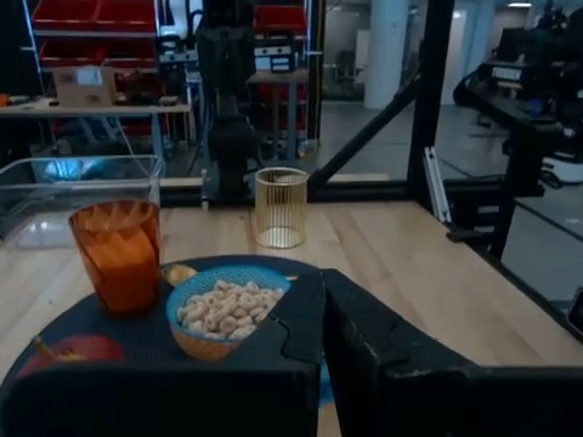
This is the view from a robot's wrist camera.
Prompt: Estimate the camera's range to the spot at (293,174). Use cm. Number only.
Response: 61.6

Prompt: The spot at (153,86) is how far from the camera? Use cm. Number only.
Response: 295.1

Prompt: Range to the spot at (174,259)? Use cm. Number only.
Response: 56.3

